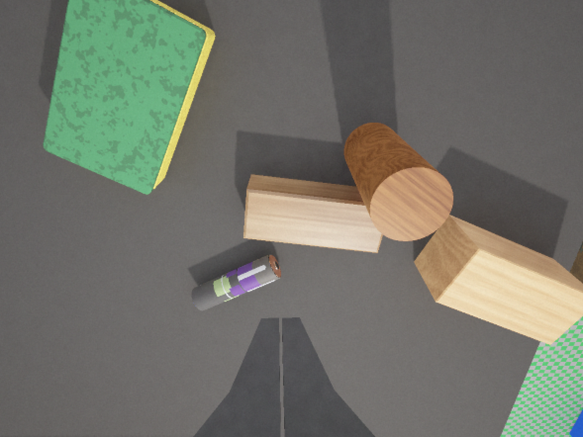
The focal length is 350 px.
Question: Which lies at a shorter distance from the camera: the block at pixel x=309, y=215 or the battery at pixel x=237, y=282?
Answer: The block is the nearer one.

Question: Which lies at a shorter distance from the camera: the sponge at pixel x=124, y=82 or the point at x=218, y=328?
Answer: The sponge at pixel x=124, y=82 is the nearer one.

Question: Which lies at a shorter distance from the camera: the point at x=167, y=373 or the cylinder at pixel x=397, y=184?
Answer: The cylinder at pixel x=397, y=184 is the nearer one.

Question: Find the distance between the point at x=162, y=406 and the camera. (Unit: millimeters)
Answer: 328 mm.

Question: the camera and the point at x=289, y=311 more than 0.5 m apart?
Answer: no

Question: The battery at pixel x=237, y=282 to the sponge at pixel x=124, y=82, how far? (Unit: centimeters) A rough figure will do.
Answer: About 14 cm apart.

